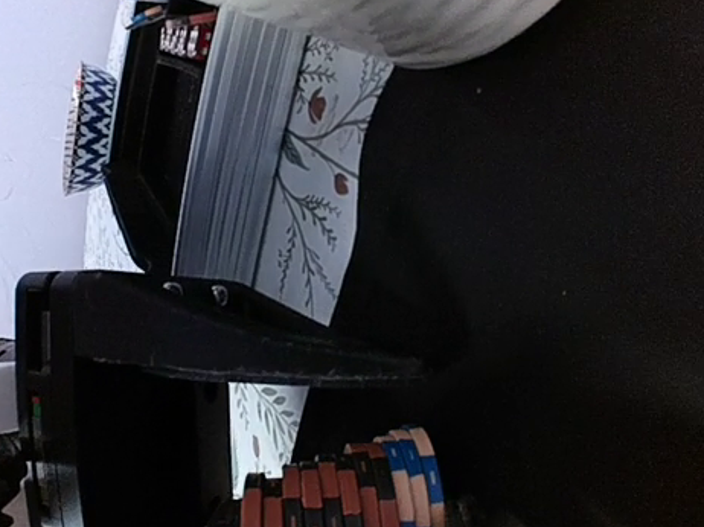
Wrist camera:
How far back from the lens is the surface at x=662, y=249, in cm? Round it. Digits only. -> 7
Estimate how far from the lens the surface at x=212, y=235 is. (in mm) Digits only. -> 180
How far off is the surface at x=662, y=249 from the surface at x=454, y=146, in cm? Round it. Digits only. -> 5
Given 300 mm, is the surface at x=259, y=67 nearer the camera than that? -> Yep.
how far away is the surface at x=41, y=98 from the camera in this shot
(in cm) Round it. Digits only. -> 64
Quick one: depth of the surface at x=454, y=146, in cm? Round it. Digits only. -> 11
